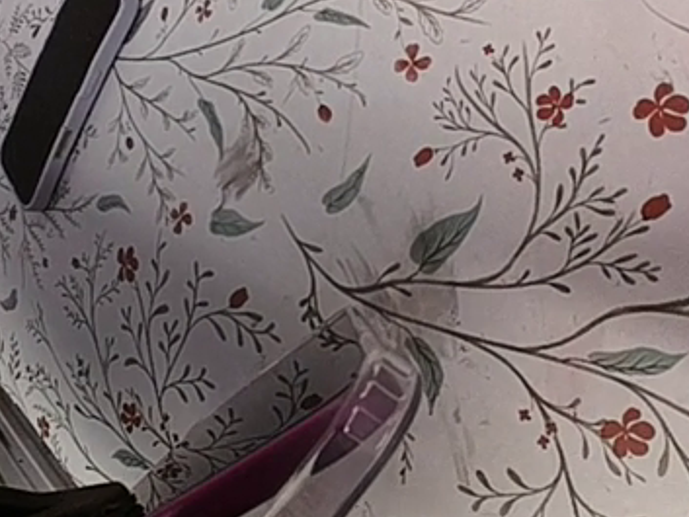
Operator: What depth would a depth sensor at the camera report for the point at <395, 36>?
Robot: Approximately 24.0 cm
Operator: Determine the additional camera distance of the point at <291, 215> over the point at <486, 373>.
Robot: Approximately 5.3 cm
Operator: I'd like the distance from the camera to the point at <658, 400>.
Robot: Approximately 17.7 cm
